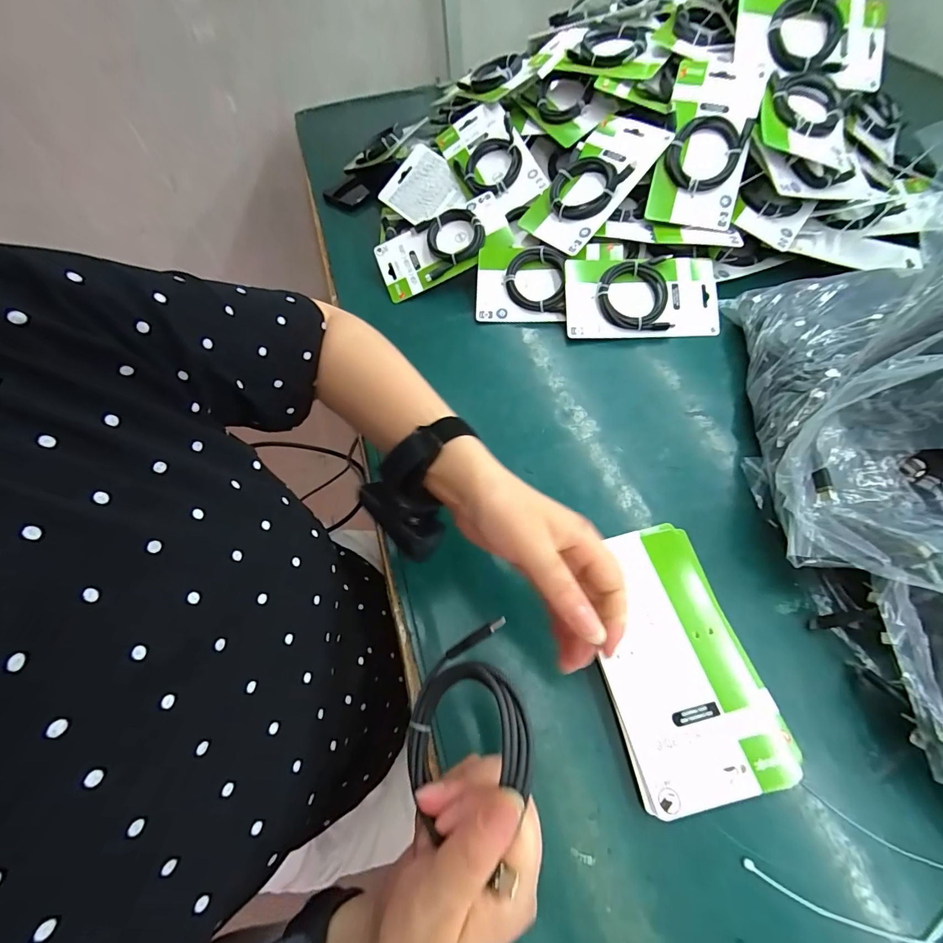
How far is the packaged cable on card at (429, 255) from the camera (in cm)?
56.9
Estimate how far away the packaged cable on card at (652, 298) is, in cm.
50.4
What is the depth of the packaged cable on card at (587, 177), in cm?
52.8
